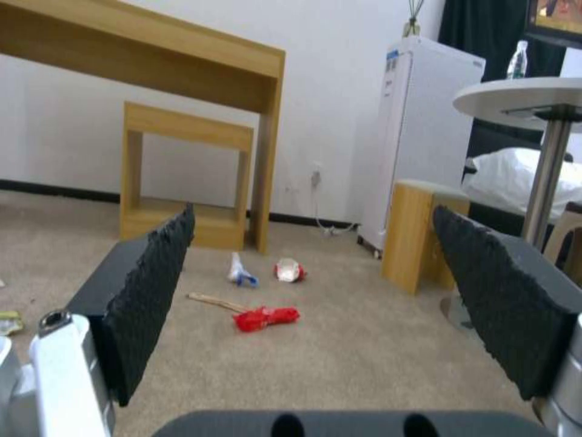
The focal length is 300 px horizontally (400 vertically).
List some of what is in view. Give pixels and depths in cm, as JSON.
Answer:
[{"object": "red wrapper", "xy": [267, 316], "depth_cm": 95.3}]

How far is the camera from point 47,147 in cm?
170.3

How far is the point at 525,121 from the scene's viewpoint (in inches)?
50.49

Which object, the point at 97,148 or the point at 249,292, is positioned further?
the point at 97,148

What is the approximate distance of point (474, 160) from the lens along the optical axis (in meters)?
2.527

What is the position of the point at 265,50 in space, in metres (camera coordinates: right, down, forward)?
(-0.121, -0.598, 1.379)

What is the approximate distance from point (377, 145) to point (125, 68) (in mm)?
1502

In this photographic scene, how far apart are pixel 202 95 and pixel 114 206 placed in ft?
2.488

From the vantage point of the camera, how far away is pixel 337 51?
213.4 cm

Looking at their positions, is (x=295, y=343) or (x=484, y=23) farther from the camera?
(x=484, y=23)

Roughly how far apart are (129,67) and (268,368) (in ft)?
4.554

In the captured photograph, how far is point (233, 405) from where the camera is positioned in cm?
66.1

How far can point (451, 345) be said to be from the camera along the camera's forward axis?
1078mm

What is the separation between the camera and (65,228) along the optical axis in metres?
1.349

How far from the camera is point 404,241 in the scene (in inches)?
58.00

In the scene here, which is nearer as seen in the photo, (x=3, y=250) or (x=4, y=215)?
(x=3, y=250)

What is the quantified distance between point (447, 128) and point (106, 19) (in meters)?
1.833

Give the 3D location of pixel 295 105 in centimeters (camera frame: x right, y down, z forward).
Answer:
(3.2, -61.1, 210.7)
